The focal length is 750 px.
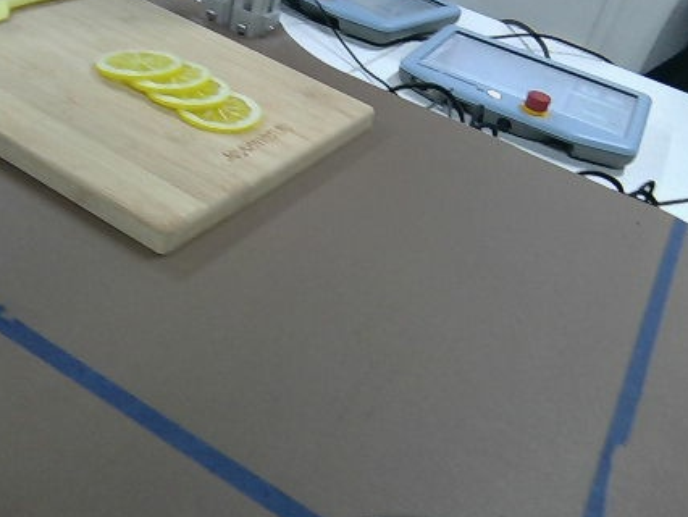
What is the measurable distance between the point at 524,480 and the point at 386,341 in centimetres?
9.3

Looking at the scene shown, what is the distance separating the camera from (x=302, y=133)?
498 millimetres

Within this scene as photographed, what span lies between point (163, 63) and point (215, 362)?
25.9cm

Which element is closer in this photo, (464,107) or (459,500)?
(459,500)

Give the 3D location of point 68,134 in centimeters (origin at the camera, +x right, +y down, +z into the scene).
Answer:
(-16.0, -7.2, 42.8)

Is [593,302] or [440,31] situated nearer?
[593,302]

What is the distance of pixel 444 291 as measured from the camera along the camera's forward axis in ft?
1.40

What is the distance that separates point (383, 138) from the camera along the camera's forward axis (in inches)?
22.11

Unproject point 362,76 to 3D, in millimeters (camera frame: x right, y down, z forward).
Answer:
(23, -225, 918)

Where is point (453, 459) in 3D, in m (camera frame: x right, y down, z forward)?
(0.047, 0.087, 0.330)

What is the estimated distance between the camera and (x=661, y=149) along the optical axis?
953 mm

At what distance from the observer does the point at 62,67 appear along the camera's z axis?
1.616ft

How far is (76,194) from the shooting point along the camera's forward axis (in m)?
0.40

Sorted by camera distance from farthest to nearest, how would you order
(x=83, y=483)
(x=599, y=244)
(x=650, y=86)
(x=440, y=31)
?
(x=650, y=86), (x=440, y=31), (x=599, y=244), (x=83, y=483)

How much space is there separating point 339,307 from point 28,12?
0.35 meters

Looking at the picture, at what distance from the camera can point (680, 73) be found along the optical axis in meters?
1.36

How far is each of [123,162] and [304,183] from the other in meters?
0.12

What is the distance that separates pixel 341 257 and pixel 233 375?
116 mm

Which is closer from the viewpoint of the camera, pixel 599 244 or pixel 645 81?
pixel 599 244

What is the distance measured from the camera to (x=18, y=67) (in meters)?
0.48

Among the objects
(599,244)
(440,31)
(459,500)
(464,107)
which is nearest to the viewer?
(459,500)

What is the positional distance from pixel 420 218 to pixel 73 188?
213 millimetres

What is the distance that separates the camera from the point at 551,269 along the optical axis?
18.60 inches
